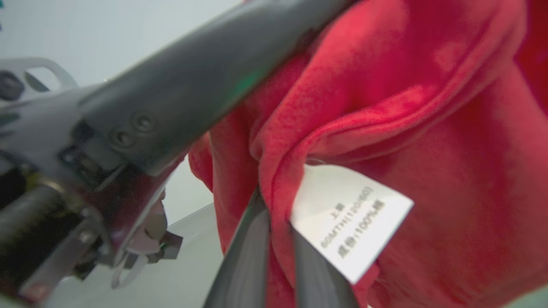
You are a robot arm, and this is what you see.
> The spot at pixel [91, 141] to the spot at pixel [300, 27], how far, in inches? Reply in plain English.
The straight-line distance between the spot at pixel [91, 141] and the spot at pixel [300, 27] is 2.5 in.
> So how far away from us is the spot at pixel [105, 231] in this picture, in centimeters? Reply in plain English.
The depth of the spot at pixel [105, 231] is 5.8 cm.
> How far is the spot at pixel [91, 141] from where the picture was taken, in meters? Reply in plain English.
The camera sees the spot at pixel [91, 141] at a depth of 0.055 m.
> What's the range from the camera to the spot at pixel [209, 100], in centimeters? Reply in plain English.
In camera coordinates, the spot at pixel [209, 100] has a depth of 5.8 cm.
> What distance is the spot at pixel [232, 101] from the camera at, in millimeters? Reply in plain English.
The distance from the camera to the spot at pixel [232, 101] is 60 mm.
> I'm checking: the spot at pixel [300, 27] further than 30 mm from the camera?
Yes.
